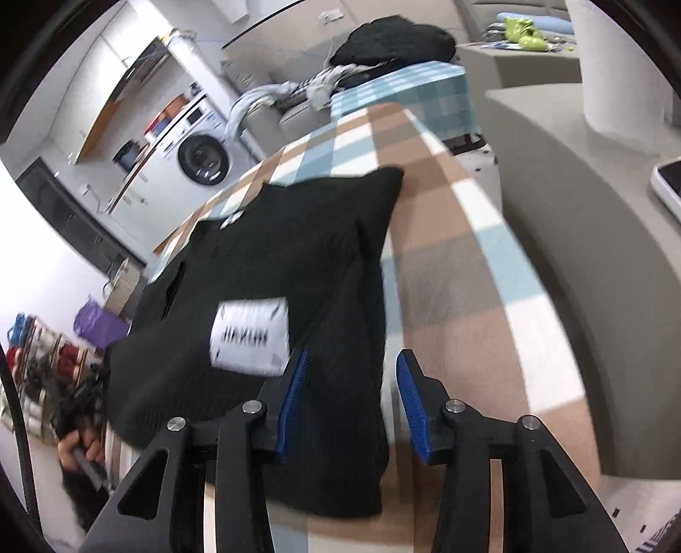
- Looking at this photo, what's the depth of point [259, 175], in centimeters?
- ~47.1 cm.
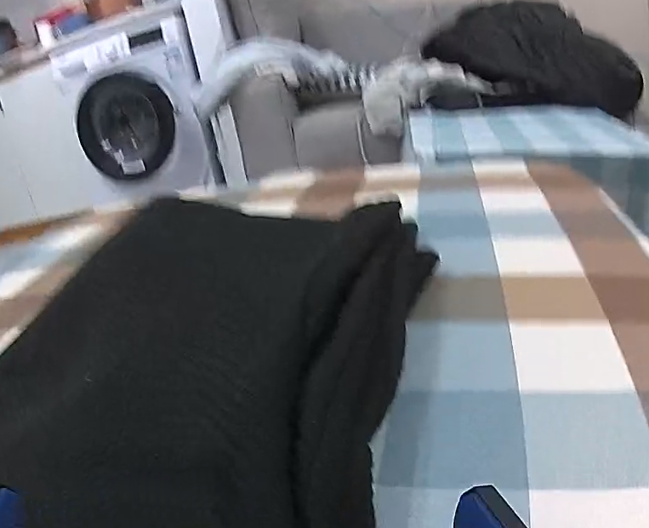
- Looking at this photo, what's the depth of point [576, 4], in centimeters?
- ~226.5 cm.
